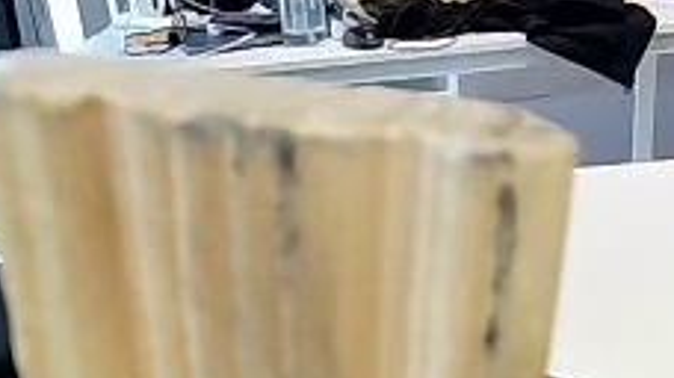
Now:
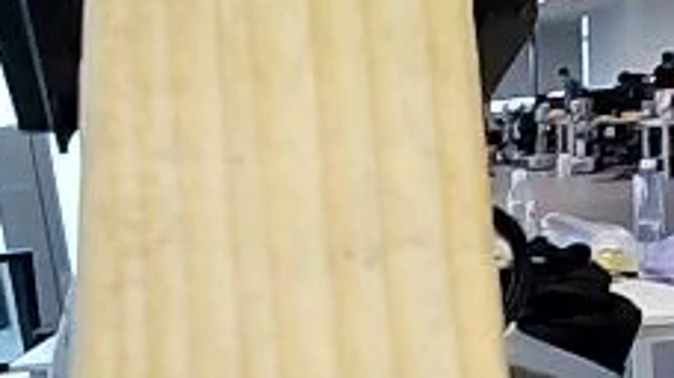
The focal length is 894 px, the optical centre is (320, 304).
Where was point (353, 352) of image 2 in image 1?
moved
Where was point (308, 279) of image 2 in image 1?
moved
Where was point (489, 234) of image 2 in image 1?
moved
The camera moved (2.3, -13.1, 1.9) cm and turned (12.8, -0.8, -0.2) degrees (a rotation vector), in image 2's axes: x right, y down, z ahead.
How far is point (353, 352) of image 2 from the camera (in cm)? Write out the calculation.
In image 1: it moved, so can't triangulate
Depth by eye: about 8.3 cm
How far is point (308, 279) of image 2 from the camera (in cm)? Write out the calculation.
In image 1: it moved, so can't triangulate
Depth by eye: about 8.6 cm
